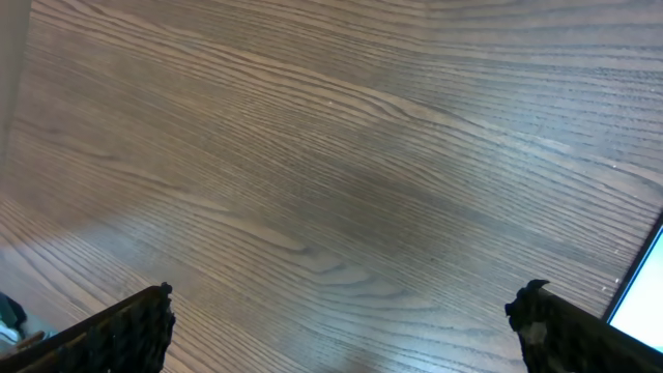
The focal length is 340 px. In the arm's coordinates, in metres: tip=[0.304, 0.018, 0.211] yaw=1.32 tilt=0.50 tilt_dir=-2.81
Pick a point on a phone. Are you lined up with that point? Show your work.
Phone: at (634, 314)
Where the gripper would land: (402, 214)
Offset right in the image ≈ 0.176 m
Offset up in the image ≈ -0.068 m
Image right, in the arm's axes = (cos(yaw), sin(yaw)) = (cos(1.32), sin(1.32)) = (0.248, 0.969)
Image up, in the arm's axes = (-sin(yaw), cos(yaw)) = (-0.969, 0.248)
Move = offset right × image right + offset up × image up = 0.176 × (0.248, 0.969) + (-0.068) × (-0.969, 0.248) = (0.110, 0.154) m
New position = tip + move = (0.304, 0.018) + (0.110, 0.154) = (0.414, 0.172) m
Distance to move = √(0.110² + 0.154²) = 0.189 m
Lined up (within 0.02 m)? 0.189 ≥ 0.02, so no
